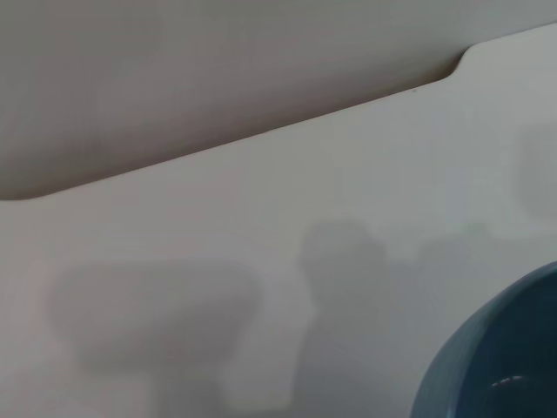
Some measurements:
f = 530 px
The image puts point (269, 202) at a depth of 320 mm.
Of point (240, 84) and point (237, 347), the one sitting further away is point (240, 84).
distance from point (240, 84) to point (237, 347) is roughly 160 mm
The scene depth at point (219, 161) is 330 mm.
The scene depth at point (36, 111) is 273 mm.
